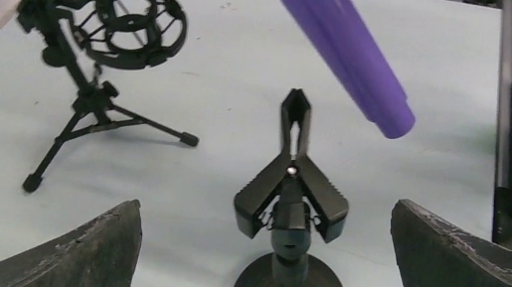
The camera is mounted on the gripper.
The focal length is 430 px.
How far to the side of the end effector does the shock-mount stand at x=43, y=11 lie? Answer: Left: 0.193 m.
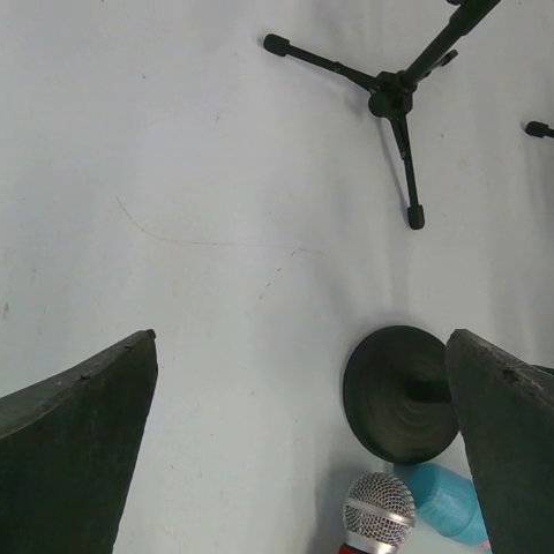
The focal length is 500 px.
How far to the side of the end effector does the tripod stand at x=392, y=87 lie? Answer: Right: 0.079 m.
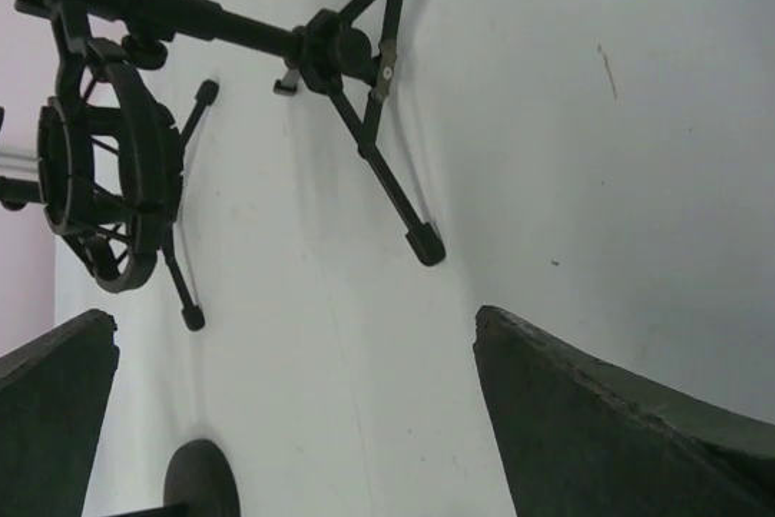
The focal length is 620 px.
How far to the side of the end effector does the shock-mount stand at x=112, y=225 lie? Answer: Left: 0.069 m.
